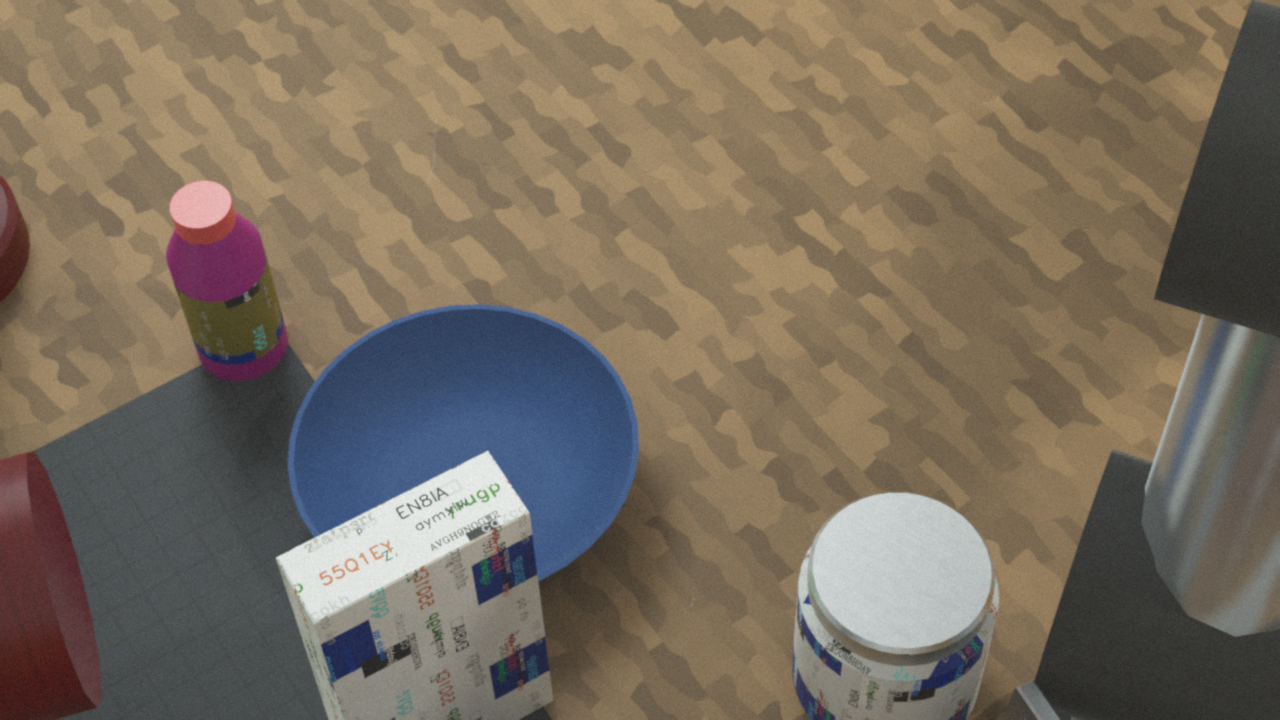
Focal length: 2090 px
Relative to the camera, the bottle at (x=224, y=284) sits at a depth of 104cm.
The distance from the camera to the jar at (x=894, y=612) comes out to 90cm.
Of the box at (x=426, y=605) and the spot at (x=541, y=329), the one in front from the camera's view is the box at (x=426, y=605).
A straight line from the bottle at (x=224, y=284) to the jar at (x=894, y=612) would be 38cm long.
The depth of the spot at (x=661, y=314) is 113cm.
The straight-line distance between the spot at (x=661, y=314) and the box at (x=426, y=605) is 31cm.
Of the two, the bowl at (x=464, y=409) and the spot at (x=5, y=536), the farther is the bowl at (x=464, y=409).
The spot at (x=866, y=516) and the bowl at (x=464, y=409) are 25cm apart.
